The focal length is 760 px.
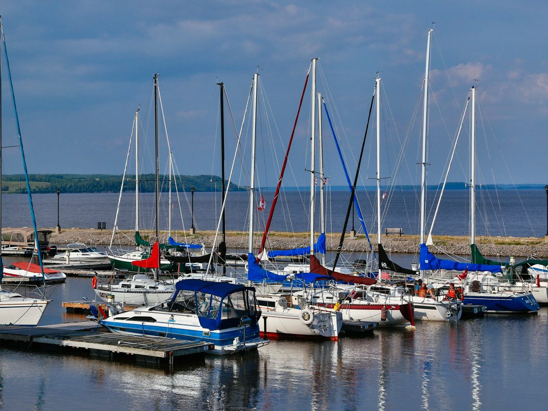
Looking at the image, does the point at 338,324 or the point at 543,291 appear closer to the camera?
the point at 338,324

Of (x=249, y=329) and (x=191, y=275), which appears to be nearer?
(x=249, y=329)

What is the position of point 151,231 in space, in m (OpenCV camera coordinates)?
(-12.53, 2.68, 77.50)

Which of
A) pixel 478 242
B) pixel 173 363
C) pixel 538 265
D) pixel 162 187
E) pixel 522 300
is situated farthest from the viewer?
pixel 478 242

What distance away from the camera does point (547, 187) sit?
7001 centimetres

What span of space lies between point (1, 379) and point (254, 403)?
804 centimetres

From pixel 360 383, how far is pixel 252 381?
335 centimetres

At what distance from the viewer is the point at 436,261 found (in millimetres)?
42485

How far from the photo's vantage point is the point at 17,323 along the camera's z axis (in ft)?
101

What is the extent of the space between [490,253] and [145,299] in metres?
42.9

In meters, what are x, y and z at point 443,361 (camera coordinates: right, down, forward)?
(6.06, 5.60, 27.42)

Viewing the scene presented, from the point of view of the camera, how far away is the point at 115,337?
26918 millimetres

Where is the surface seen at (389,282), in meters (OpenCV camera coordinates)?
(6.11, 4.10, 40.39)

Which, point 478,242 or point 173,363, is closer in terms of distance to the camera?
point 173,363

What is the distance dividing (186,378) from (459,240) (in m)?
56.0

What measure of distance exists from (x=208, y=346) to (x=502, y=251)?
51277 mm

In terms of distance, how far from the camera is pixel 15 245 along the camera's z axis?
2770 inches

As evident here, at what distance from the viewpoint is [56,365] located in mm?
25004

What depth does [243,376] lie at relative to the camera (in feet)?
79.4

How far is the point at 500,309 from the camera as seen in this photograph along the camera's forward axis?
39.4 m

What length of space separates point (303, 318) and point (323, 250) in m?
10.8

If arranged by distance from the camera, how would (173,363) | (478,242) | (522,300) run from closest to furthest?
(173,363), (522,300), (478,242)

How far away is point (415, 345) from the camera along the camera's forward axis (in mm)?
30489
